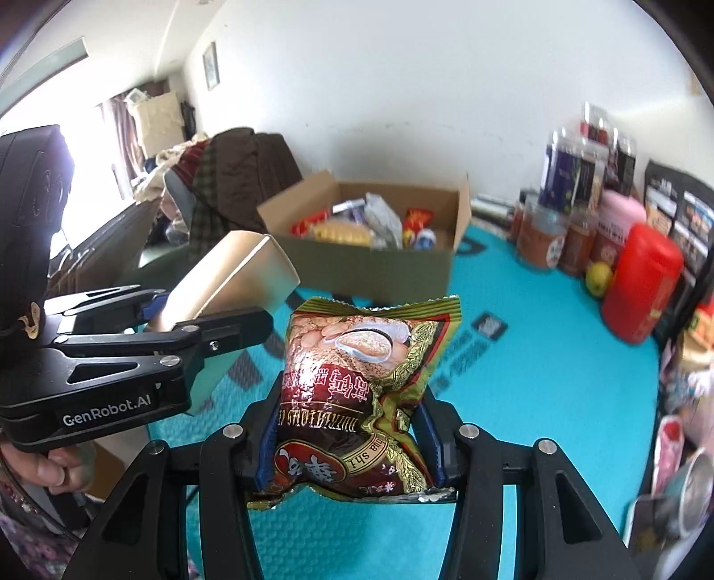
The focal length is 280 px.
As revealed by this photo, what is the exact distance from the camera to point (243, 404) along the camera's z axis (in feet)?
0.808

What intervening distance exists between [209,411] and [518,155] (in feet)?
2.306

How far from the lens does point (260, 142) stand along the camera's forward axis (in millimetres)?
792

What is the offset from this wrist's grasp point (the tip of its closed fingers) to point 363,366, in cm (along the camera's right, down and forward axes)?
(0.2, -1.7, -4.5)

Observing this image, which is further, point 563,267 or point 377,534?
point 563,267

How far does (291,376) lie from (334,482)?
38 mm

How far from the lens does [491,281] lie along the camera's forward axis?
36.6 centimetres

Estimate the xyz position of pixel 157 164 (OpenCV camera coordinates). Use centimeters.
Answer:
(-154.4, -110.5, 155.6)

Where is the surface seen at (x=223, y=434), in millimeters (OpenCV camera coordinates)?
(-38, 39, 69)

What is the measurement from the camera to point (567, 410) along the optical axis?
7.82 inches

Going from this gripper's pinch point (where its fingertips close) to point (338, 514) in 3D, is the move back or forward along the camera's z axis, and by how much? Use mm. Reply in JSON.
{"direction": "forward", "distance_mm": 36}

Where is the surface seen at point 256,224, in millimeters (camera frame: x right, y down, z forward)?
(-310, -259, 827)

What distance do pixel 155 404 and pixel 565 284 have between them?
0.499 metres

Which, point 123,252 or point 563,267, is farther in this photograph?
point 123,252

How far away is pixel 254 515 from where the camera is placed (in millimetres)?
162

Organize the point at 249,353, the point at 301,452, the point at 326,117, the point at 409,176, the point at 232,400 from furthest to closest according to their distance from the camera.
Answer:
the point at 326,117, the point at 409,176, the point at 249,353, the point at 232,400, the point at 301,452

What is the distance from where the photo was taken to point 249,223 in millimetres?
804

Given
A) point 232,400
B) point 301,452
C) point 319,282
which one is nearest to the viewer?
point 301,452

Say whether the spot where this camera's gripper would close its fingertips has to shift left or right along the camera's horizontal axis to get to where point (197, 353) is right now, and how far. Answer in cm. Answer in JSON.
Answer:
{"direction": "left", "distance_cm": 6.1}

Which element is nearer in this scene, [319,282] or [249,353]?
[249,353]

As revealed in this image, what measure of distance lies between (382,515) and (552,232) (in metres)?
0.416

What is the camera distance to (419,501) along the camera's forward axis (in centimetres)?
6.7

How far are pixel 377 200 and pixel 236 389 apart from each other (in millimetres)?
356

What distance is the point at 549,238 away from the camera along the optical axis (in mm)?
329

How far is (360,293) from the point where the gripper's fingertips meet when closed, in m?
0.226

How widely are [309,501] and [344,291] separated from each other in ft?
0.826

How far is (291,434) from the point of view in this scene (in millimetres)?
75
